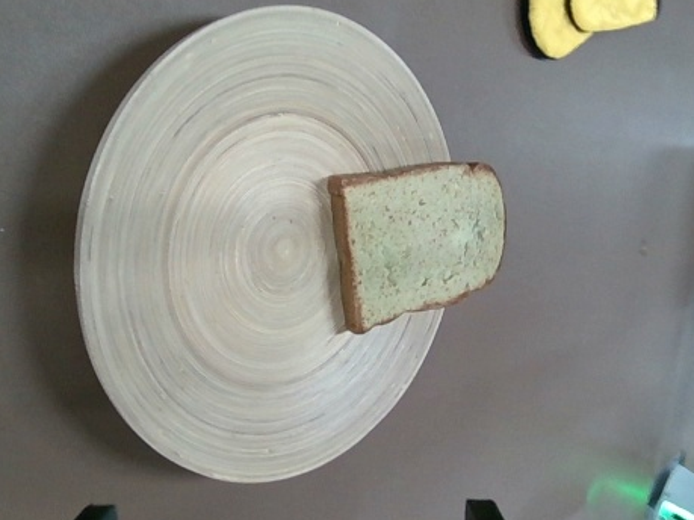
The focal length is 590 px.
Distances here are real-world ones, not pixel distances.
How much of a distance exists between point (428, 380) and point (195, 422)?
0.27 metres

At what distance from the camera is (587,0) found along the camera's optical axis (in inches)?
23.31

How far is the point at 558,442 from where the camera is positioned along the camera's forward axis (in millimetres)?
783

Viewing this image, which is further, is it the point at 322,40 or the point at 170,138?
the point at 322,40

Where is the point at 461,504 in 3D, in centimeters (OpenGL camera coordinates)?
(12.7, -27.0, -63.6)

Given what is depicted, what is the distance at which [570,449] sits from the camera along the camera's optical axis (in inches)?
32.15

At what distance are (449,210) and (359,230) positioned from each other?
77mm

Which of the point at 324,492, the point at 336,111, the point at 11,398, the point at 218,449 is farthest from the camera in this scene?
the point at 324,492

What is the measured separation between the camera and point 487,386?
629 millimetres

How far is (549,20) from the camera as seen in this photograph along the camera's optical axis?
1.873ft

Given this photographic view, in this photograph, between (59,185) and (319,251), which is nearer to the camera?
(59,185)

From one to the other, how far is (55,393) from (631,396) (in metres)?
0.91

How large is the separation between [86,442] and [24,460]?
3.4 centimetres

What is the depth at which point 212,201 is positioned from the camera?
35.2 centimetres

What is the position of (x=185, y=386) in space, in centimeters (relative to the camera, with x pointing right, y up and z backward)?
(-9.7, -7.6, -34.4)

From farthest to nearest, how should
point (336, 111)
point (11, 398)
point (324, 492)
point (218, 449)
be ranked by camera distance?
point (324, 492) → point (336, 111) → point (218, 449) → point (11, 398)

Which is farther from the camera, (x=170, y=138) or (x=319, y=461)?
(x=319, y=461)

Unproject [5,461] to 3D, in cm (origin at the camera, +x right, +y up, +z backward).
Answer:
(-18.2, -10.8, -30.0)

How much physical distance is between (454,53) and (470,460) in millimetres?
416

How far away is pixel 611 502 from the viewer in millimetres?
983

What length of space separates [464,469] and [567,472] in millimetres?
284

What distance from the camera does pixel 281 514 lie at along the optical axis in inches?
17.67

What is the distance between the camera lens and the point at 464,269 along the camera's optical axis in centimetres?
46.3
